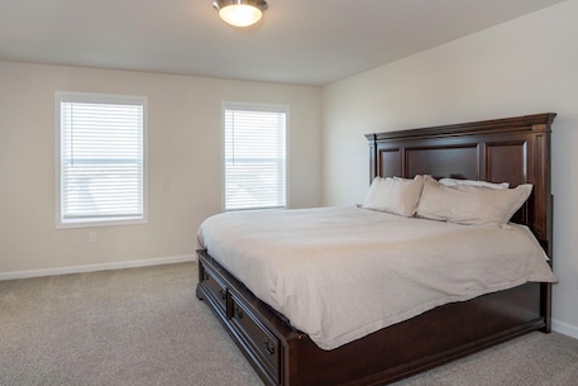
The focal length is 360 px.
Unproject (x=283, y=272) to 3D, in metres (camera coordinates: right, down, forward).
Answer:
(-0.03, 0.41, 1.95)

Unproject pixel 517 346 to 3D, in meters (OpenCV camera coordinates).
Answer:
(1.60, 1.07, 2.73)

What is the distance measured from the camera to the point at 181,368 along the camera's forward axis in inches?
95.0

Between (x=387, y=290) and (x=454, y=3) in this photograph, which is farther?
(x=454, y=3)

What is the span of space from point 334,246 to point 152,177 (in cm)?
331

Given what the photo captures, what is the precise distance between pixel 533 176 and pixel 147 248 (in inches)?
168

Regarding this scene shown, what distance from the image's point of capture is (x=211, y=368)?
95.0 inches

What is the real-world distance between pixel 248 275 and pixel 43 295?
2638mm

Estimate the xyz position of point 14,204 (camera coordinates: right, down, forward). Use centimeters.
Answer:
(-320, 13, 414)

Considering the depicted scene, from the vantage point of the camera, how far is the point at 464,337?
254 cm

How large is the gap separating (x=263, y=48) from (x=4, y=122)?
10.2 ft

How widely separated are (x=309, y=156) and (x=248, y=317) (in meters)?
3.63

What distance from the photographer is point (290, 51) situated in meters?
3.78

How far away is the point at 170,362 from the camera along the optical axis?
2.48 meters

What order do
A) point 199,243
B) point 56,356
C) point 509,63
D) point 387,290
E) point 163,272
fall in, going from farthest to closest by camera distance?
point 163,272 > point 199,243 > point 509,63 > point 56,356 > point 387,290

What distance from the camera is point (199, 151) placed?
16.2 feet

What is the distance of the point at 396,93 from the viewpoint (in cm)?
421

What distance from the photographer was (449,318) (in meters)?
2.45

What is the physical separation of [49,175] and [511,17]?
5016 millimetres

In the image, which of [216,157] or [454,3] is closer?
[454,3]

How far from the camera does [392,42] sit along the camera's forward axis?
3.53 meters

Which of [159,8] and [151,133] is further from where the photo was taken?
[151,133]

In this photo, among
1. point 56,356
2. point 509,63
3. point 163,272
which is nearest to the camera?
point 56,356
